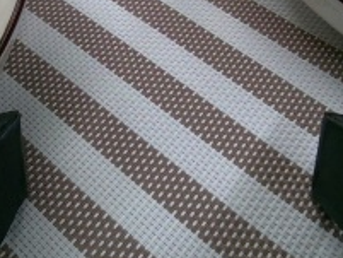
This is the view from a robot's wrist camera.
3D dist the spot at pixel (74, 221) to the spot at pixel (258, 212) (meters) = 0.048
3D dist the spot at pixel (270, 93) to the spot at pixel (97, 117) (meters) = 0.054
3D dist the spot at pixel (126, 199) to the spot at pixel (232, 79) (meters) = 0.050
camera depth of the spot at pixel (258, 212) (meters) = 0.101
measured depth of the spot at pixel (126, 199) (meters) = 0.100
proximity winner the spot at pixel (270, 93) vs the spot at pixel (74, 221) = spot at pixel (74, 221)
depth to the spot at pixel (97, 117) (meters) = 0.109
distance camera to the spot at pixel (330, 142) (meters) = 0.085
